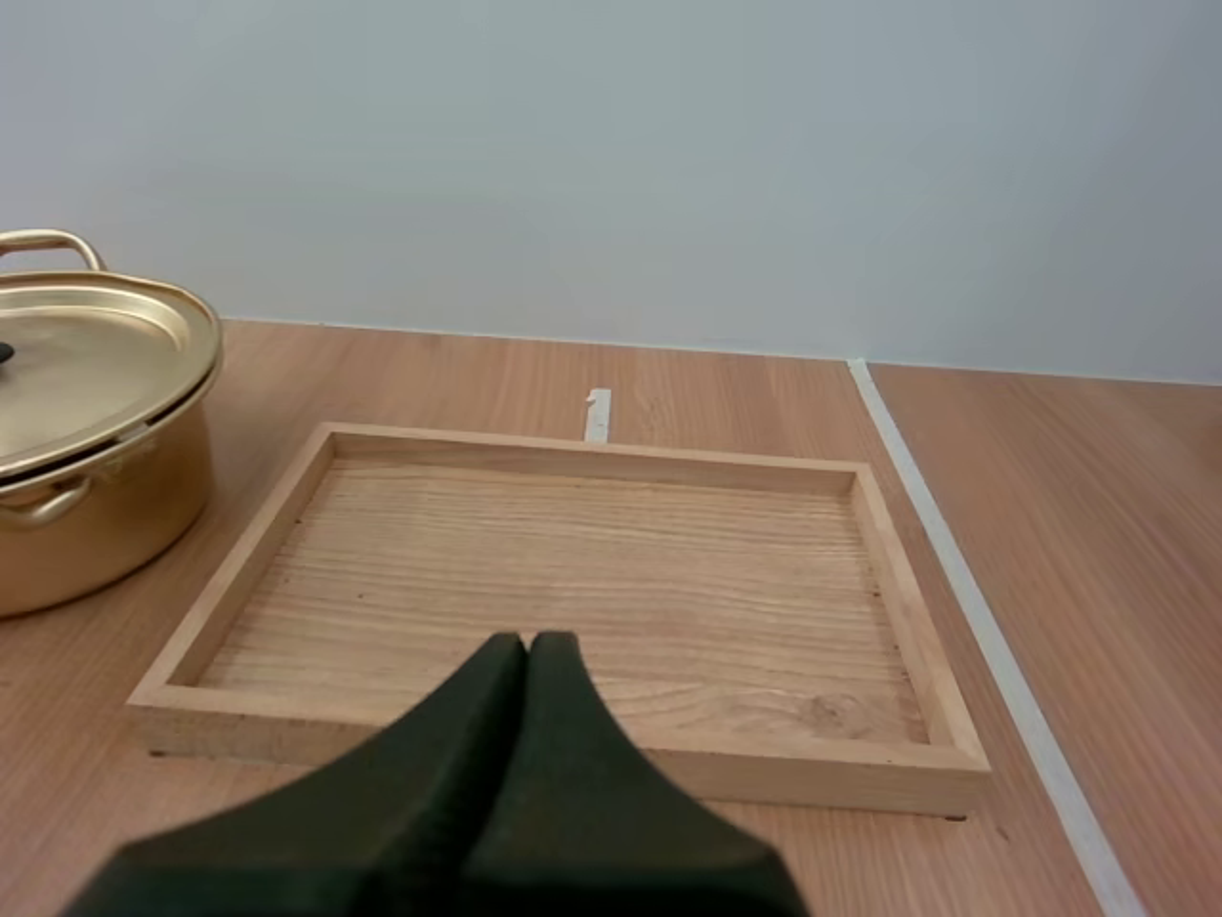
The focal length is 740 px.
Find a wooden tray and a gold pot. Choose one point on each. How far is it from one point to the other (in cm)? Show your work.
Wooden tray: pixel (739, 600), depth ~ 29.3 cm
Gold pot: pixel (111, 354), depth ~ 29.4 cm
Gap across the image ~ 27.0 cm
Depth gap = 29.4 - 29.3 = 0.1 cm
Distance = sqrt(gap across the image**2 + depth gap**2) = sqrt(27.0**2 + 0.1**2) = 27.0 cm
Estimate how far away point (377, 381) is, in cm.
43.2
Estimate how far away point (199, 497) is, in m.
0.318
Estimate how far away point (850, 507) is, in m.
0.343
